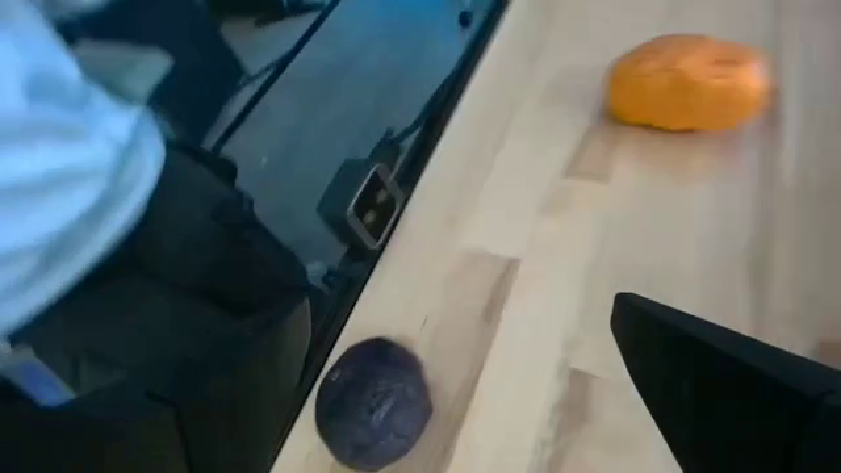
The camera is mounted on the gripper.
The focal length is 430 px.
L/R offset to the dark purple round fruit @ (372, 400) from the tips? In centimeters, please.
3.7 centimeters to the left
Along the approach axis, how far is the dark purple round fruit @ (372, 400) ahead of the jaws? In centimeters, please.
roughly 6.1 centimeters
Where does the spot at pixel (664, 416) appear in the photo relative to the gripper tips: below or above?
below
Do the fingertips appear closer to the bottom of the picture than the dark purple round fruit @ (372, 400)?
no
